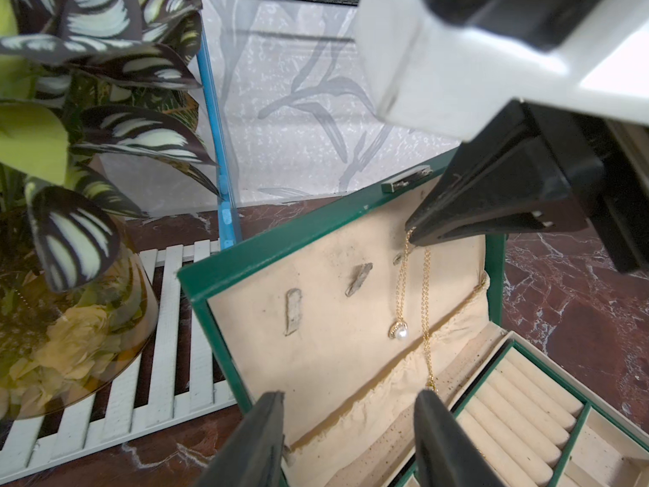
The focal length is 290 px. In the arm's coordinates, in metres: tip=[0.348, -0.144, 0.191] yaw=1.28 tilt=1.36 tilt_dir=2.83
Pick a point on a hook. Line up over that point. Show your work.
Hook: at (398, 258)
Spot straight below the gripper: below the picture
Error right in the picture ≈ 0.035 m
Error up in the picture ≈ 0.098 m
Picture right, in the arm's axes = (cos(yaw), sin(yaw)) = (cos(1.28), sin(1.28)) = (0.287, 0.958)
Picture up, in the arm's axes = (-sin(yaw), cos(yaw)) = (-0.958, 0.287)
Move = error right × picture right + error up × picture up = 0.035 × (0.287, 0.958) + 0.098 × (-0.958, 0.287) = (-0.084, 0.062) m
Target = tip + move = (0.348, -0.144) + (-0.084, 0.062) = (0.264, -0.082) m
Distance to move = √((-0.084)² + 0.062²) = 0.104 m
Already lined up (within 0.02 m)? 0.104 ≥ 0.02, so no
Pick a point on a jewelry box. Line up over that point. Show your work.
Jewelry box: at (293, 236)
Spot straight below the gripper: below the picture
Error right in the picture ≈ -0.026 m
Error up in the picture ≈ 0.060 m
Picture right, in the arm's axes = (cos(yaw), sin(yaw)) = (cos(1.28), sin(1.28)) = (0.287, 0.958)
Picture up, in the arm's axes = (-sin(yaw), cos(yaw)) = (-0.958, 0.287)
Move = error right × picture right + error up × picture up = -0.026 × (0.287, 0.958) + 0.060 × (-0.958, 0.287) = (-0.065, -0.008) m
Target = tip + move = (0.348, -0.144) + (-0.065, -0.008) = (0.283, -0.152) m
Distance to move = √((-0.065)² + (-0.008)²) = 0.065 m
Already lined up (within 0.02 m)? 0.065 ≥ 0.02, so no
